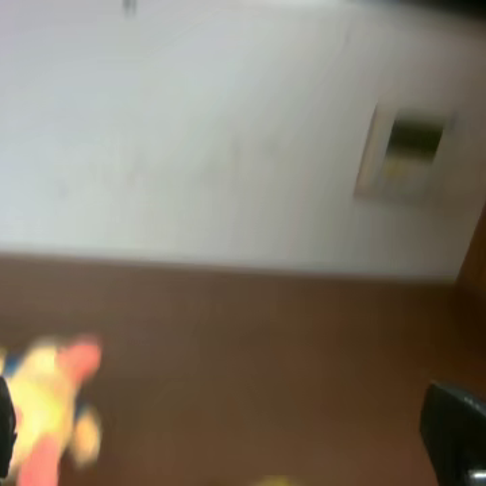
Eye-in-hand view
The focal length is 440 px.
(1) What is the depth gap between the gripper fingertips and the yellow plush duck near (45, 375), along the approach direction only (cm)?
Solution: ~17 cm.
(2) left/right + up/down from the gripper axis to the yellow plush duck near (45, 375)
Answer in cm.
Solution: 13 cm to the left; 14 cm down.
